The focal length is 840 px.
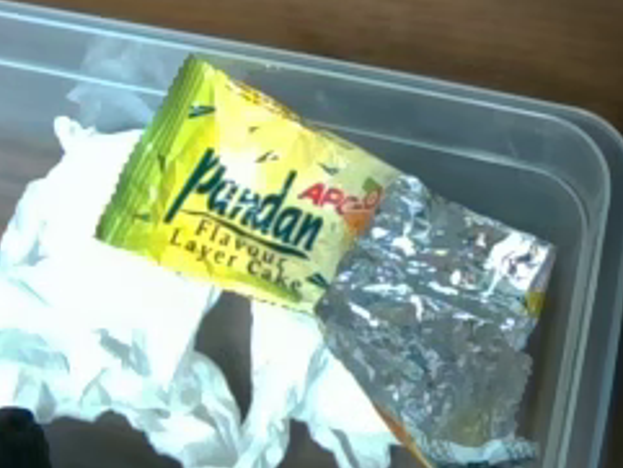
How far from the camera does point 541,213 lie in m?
0.248

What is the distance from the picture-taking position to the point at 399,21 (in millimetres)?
341

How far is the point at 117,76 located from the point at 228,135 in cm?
5.6

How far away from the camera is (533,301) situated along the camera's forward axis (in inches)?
9.61

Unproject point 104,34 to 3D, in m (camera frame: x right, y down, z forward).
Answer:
(-0.059, -0.058, 0.252)

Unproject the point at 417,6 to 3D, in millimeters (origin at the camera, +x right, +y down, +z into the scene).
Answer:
(44, -95, 341)

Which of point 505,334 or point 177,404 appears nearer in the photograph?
point 505,334

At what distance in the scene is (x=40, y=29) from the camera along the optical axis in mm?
262

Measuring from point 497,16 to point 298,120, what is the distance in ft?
0.436

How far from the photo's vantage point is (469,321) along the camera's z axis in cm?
23.8

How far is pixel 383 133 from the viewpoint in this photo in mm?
244

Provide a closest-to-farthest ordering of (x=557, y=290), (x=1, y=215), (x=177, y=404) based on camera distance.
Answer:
1. (x=557, y=290)
2. (x=177, y=404)
3. (x=1, y=215)

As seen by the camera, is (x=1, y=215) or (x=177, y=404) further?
(x=1, y=215)

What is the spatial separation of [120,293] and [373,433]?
0.298 ft

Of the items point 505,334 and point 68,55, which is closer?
point 505,334

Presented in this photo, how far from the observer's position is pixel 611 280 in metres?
0.204

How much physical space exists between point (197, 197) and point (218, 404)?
0.081m

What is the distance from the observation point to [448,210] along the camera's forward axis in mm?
240

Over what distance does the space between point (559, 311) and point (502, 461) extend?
6.4 centimetres

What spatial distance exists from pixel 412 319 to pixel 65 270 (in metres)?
0.115

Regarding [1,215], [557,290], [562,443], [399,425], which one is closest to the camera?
[562,443]

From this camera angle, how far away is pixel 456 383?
0.229m

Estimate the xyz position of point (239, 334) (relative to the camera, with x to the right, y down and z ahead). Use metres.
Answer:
(-0.024, 0.035, 0.309)
